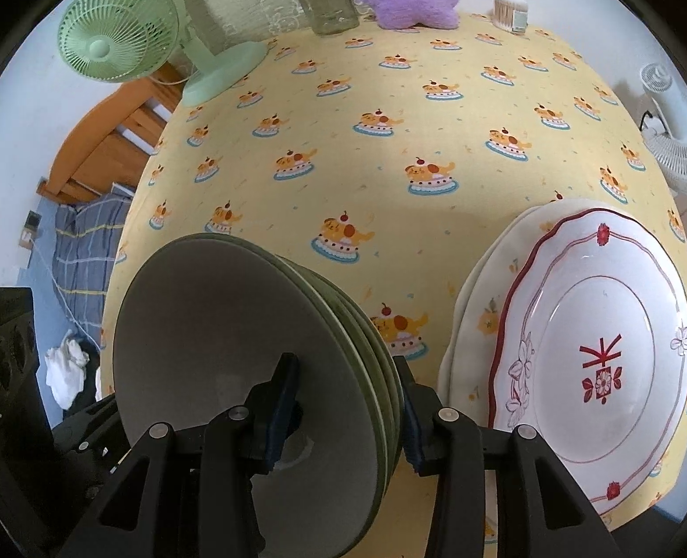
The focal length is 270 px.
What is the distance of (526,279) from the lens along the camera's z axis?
10.3 cm

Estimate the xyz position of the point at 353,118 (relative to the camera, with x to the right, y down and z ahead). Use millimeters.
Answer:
(9, -149, 219)

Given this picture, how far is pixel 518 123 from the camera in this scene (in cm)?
17.7

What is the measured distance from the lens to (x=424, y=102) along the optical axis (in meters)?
0.206

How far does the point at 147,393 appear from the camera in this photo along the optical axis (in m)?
0.100

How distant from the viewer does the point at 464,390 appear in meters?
0.107

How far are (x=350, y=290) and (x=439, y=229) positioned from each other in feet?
0.237

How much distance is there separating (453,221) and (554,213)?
0.071 m

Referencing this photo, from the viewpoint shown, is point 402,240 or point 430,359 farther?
point 402,240

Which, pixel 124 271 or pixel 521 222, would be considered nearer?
pixel 521 222

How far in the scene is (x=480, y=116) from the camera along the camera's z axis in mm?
188

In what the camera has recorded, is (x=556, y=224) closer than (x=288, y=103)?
Yes

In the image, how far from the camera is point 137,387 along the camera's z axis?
0.319 feet

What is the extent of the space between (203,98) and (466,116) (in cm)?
37.9

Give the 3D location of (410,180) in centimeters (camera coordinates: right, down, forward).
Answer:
(4.9, -7.3, 18.7)

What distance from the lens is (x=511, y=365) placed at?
0.097 metres

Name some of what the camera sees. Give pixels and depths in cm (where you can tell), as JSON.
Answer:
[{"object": "red-trimmed plate", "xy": [597, 344]}, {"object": "glass jar", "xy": [334, 10]}, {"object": "cream plate", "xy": [479, 310], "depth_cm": 11.5}, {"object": "green desk fan", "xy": [109, 37]}, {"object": "yellow tablecloth", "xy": [386, 138], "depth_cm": 20.3}]

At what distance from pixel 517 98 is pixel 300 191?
0.781 ft
